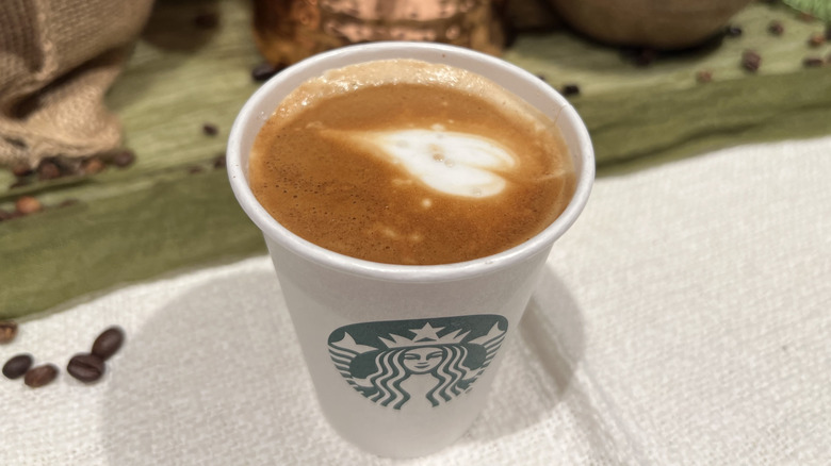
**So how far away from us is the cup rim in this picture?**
201 millimeters

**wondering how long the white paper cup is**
106 millimeters

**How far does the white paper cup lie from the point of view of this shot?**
214 millimeters

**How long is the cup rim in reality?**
85 millimeters

